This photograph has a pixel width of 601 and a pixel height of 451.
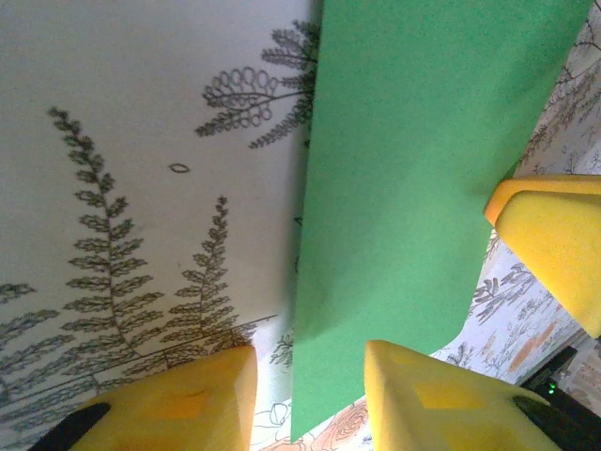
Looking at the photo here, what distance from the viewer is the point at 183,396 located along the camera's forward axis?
0.235ft

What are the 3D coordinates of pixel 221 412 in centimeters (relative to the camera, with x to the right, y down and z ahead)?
(-1.4, 3.2, 6.2)

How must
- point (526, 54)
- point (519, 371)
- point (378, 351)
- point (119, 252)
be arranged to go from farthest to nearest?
point (519, 371) → point (526, 54) → point (378, 351) → point (119, 252)

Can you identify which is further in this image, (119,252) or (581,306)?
(581,306)

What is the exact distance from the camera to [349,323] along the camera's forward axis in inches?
4.42

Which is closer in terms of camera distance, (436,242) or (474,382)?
(474,382)

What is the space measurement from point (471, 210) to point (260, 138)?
0.090 metres

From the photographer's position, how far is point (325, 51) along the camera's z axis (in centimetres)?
6.5

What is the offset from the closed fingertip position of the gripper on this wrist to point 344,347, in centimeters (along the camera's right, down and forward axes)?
(1.1, 0.4, 2.2)

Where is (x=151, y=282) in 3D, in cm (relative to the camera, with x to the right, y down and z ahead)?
(-2.8, 1.0, 6.7)

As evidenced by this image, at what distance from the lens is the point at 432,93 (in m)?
0.087

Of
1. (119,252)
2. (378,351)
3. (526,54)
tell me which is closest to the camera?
(119,252)

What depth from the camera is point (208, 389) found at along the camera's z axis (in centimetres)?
7.0

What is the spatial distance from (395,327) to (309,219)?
0.230 feet

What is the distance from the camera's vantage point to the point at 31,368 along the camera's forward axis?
61mm

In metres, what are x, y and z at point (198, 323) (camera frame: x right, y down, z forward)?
(-0.022, 0.021, 0.078)

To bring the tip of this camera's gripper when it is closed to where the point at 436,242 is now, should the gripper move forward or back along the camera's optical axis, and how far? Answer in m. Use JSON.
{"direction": "forward", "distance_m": 0.028}

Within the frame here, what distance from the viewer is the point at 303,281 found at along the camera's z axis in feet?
0.297

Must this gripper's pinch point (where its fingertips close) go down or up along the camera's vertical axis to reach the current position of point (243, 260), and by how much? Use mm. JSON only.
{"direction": "up", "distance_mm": 27}

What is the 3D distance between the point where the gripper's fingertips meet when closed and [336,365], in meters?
0.029

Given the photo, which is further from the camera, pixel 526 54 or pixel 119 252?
pixel 526 54

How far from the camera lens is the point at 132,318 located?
68 millimetres

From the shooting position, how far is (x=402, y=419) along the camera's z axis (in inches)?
2.36

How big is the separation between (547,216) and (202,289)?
0.095 m
